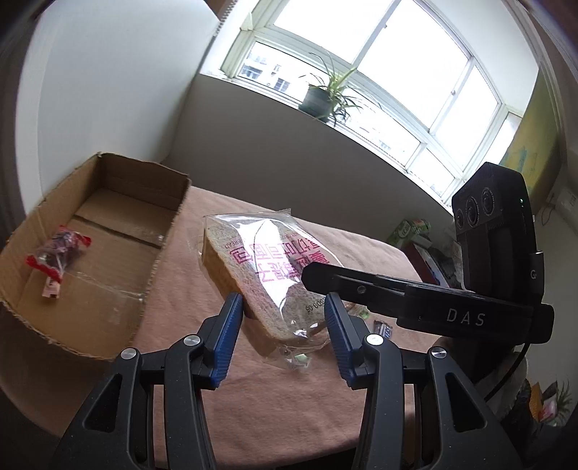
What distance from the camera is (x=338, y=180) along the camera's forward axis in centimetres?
85.3

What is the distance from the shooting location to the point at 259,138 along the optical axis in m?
0.712

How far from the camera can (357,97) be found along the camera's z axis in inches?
49.88

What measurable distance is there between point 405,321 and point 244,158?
772 millimetres

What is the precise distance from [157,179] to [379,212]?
945 mm

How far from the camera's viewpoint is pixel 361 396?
221 mm

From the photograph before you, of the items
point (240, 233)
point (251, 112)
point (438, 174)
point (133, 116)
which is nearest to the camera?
point (240, 233)

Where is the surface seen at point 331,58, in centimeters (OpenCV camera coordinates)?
(29.8, -118.4, 106.0)

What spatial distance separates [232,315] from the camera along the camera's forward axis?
97 millimetres

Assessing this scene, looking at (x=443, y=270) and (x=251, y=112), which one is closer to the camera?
(x=251, y=112)

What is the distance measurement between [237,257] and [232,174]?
722 millimetres

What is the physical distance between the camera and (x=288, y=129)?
704mm

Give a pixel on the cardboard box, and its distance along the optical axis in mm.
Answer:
(119, 202), 259 mm

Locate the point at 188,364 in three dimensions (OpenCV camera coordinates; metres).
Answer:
(-0.033, 0.042, 0.062)

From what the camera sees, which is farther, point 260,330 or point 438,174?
point 438,174

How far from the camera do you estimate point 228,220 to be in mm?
152

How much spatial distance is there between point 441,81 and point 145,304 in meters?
2.195

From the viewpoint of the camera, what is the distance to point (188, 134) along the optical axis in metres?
0.663
